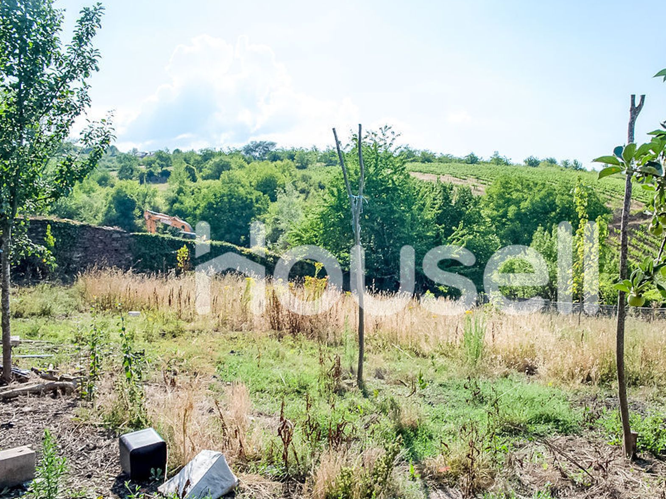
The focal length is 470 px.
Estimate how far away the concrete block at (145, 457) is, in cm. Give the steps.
Endpoints: (143, 429), (143, 480)
Actual span: about 31.4 cm
Apparent span = 480 - 429 = 51 px
Distance from the camera = focal length * actual span / apparent span = 470 * 31.4 / 51 = 289.4 cm
